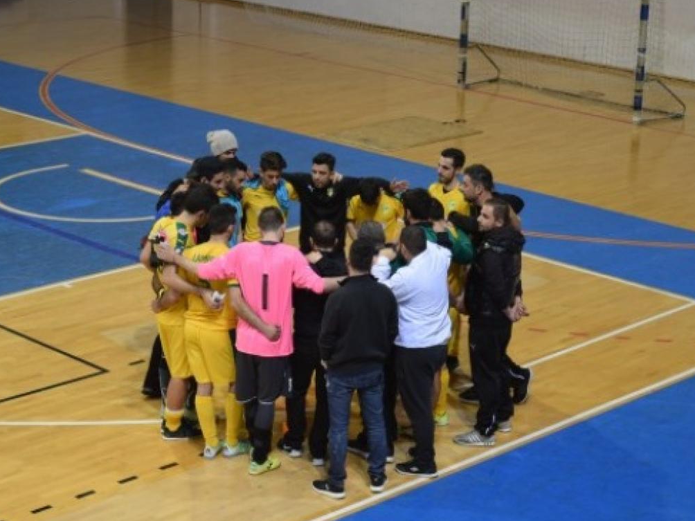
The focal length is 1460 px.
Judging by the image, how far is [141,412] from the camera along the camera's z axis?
485 inches

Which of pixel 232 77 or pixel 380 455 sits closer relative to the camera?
pixel 380 455

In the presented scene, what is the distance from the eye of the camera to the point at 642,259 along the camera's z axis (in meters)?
16.8

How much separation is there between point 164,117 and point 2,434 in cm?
1190

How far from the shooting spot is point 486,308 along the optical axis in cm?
1161

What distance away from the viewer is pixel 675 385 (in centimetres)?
1313

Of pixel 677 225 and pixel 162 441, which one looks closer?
pixel 162 441

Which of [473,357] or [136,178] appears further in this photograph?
[136,178]

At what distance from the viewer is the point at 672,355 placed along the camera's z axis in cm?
1383

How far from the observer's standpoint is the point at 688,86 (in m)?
26.6

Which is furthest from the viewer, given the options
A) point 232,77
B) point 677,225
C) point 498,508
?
point 232,77

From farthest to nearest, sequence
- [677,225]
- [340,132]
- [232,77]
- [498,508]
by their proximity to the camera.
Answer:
1. [232,77]
2. [340,132]
3. [677,225]
4. [498,508]

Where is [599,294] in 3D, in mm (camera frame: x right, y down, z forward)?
(2685, 362, 15508)

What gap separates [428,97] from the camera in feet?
82.0

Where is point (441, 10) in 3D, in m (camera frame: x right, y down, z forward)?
(1.95, -5.20, 30.23)

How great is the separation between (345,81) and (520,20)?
4.83m

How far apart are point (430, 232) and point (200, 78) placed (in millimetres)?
15307

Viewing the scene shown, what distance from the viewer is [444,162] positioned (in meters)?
12.7

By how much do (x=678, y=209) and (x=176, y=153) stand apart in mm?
7094

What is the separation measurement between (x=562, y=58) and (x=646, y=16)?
5.13 m

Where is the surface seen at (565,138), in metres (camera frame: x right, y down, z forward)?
(3.37, -1.90, 22.52)

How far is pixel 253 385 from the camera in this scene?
36.2 feet

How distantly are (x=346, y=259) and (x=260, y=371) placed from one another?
4.15 feet
